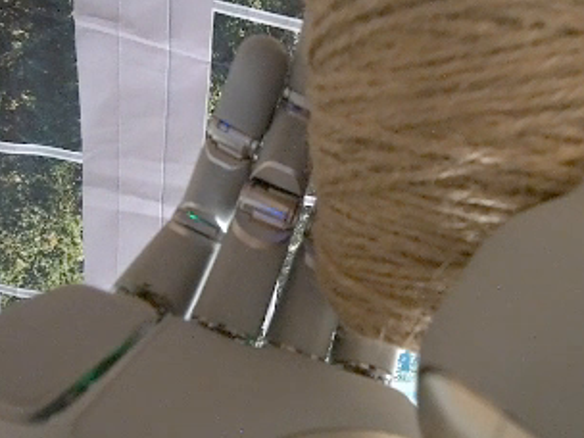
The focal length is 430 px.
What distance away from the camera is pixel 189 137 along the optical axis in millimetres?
584

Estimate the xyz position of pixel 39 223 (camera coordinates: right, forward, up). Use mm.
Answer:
(-339, 632, -8)

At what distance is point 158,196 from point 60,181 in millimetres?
125

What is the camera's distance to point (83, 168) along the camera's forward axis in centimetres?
60.4

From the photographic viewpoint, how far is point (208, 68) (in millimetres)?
556

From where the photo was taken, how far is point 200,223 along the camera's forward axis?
112 millimetres

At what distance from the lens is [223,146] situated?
0.115 metres

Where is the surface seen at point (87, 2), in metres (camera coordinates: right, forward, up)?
(-0.229, 0.537, 0.227)

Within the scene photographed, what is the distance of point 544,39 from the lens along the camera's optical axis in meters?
0.060

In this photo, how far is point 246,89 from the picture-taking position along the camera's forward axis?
0.377 feet

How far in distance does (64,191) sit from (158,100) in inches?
6.91

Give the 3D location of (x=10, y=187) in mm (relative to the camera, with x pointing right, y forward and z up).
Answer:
(-363, 614, 36)

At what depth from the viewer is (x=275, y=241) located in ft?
0.351

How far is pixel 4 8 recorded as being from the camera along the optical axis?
540 millimetres
